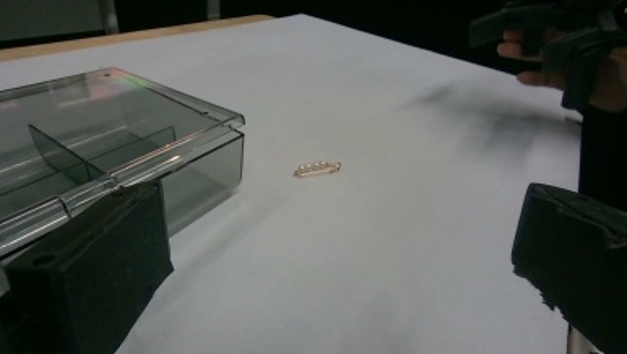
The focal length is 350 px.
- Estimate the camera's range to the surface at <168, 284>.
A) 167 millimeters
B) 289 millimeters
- A
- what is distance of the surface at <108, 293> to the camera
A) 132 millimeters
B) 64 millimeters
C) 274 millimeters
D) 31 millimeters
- B
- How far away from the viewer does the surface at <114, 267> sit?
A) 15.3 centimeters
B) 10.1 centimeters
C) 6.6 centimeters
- C
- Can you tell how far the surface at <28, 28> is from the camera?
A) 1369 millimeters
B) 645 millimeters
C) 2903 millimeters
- A
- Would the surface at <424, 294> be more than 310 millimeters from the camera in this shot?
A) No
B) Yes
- A
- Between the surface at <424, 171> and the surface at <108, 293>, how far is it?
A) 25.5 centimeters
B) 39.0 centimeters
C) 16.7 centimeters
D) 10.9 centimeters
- A
